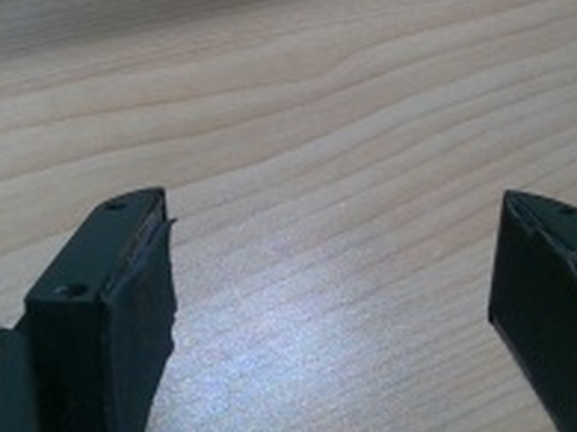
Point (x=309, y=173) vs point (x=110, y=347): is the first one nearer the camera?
No
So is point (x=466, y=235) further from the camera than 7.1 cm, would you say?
Yes
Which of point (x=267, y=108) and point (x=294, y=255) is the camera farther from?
point (x=267, y=108)
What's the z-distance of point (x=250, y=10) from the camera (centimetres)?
20.2
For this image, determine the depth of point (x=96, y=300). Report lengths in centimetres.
7.4
